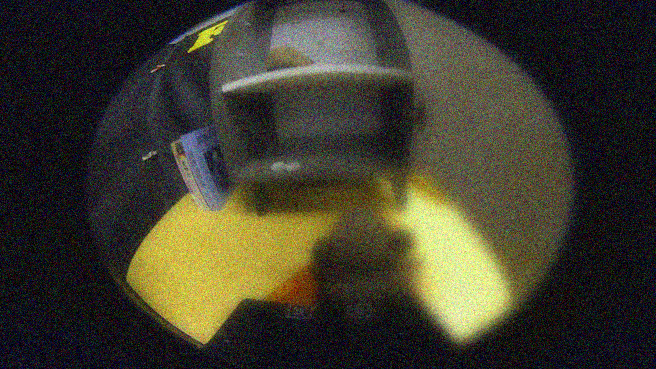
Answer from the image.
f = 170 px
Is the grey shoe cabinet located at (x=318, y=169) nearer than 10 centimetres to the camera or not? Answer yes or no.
no
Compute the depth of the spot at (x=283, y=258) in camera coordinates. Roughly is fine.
roughly 26 centimetres
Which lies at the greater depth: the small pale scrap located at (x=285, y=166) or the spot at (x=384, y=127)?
the spot at (x=384, y=127)
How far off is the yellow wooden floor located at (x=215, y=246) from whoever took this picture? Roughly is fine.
roughly 27 centimetres
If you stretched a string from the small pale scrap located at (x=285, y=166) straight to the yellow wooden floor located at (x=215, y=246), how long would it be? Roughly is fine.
roughly 25 centimetres
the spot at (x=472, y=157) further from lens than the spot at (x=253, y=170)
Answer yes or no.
no
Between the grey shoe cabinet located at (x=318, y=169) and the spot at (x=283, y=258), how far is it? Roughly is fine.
roughly 18 centimetres
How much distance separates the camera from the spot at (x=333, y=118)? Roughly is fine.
roughly 50 centimetres
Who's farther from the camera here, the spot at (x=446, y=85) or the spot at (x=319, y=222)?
the spot at (x=319, y=222)
